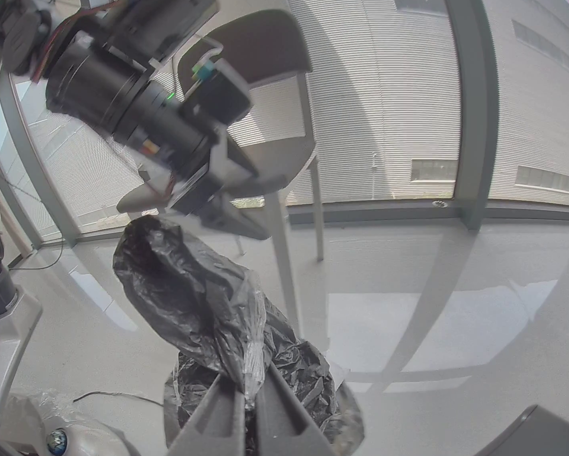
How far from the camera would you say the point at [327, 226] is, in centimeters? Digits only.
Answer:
95.2
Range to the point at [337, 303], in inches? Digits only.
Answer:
23.2
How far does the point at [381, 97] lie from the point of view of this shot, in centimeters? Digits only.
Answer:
75.2
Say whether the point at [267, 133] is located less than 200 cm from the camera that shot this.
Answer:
Yep
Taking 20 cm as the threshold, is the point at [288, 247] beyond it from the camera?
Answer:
Yep
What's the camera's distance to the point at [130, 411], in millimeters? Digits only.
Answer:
317
